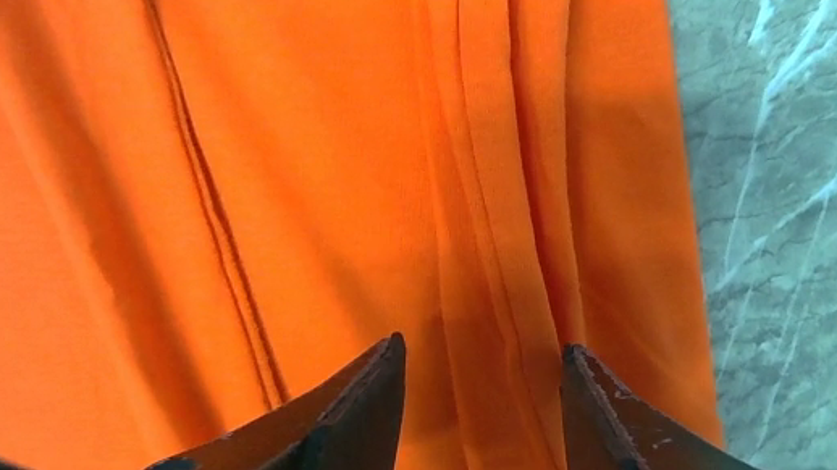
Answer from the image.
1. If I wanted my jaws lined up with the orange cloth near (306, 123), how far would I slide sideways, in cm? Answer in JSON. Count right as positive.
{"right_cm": -4.3}
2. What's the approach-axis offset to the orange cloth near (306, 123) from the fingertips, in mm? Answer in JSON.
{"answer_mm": 44}
